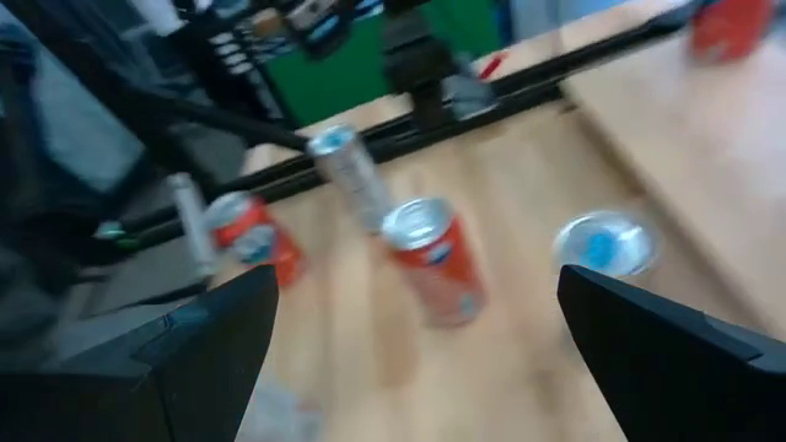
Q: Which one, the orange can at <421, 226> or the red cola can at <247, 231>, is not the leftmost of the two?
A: the orange can
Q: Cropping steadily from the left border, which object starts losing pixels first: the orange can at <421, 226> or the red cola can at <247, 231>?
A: the red cola can
